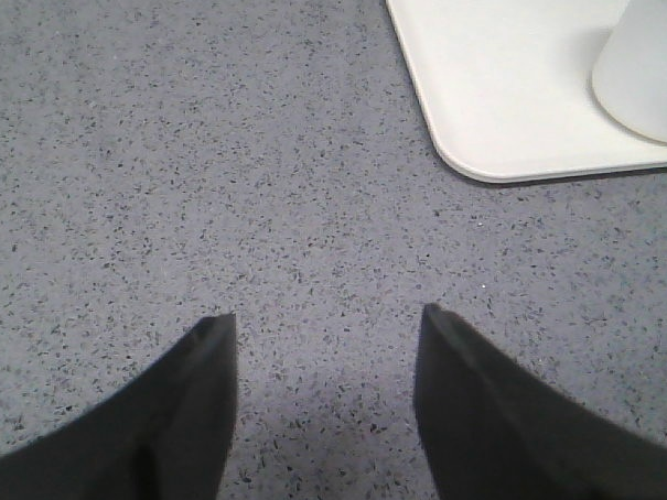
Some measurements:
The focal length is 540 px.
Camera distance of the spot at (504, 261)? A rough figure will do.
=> 28 cm
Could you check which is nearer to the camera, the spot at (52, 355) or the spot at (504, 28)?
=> the spot at (52, 355)
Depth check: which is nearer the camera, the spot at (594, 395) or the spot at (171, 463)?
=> the spot at (171, 463)
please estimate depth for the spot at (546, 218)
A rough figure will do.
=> 30 cm
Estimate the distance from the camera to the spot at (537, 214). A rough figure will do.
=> 30 cm
